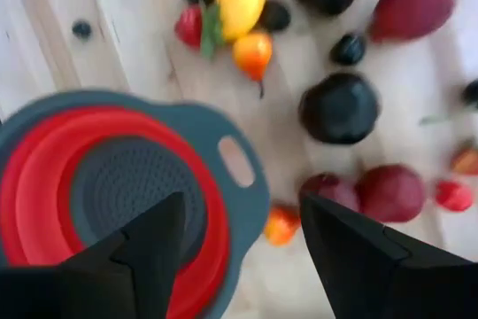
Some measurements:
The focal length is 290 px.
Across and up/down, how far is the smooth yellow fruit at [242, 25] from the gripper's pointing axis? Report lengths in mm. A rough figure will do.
5 mm to the right; 74 mm up.
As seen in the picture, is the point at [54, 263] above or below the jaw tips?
Below.
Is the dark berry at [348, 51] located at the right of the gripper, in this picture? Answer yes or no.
Yes.
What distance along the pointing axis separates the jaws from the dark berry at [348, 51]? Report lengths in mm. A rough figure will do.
132 mm.
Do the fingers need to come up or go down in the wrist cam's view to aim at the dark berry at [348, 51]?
Up.
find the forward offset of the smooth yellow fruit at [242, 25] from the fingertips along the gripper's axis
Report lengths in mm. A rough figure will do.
141 mm.
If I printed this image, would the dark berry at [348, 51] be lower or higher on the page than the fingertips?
Higher.
